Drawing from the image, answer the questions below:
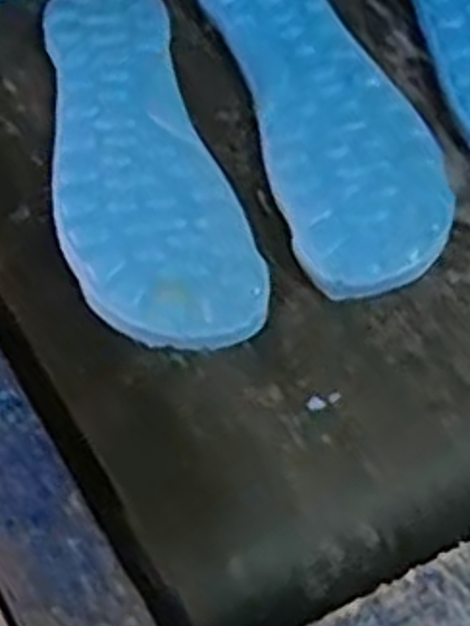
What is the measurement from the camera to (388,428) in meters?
0.437

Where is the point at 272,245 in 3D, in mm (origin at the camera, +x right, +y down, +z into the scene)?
(16, -29, 489)

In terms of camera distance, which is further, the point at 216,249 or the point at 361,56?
the point at 361,56

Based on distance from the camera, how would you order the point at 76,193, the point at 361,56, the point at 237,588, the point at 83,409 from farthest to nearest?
the point at 361,56
the point at 76,193
the point at 83,409
the point at 237,588

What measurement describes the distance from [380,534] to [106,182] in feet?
0.686

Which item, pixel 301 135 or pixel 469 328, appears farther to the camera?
pixel 301 135

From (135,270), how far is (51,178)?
7.4cm

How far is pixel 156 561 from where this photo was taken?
41.1cm

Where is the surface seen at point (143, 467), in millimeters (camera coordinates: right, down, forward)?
(-36, 61, 429)

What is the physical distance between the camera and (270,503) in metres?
0.419

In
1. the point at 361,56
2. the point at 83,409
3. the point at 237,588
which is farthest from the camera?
the point at 361,56

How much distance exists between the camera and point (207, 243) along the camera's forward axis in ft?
1.586

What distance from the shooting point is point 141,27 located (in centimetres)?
59.3

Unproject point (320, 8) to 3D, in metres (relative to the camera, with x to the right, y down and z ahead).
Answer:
(0.044, -0.156, 0.601)

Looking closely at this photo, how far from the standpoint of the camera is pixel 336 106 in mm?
546

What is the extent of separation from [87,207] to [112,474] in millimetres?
134

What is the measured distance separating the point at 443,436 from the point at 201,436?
0.096 m

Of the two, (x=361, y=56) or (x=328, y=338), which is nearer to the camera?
(x=328, y=338)

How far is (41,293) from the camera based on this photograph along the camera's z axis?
47.8 centimetres

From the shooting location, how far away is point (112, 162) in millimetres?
523

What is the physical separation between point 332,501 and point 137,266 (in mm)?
133

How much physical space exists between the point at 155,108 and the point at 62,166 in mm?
59

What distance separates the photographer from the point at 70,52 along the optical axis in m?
0.571
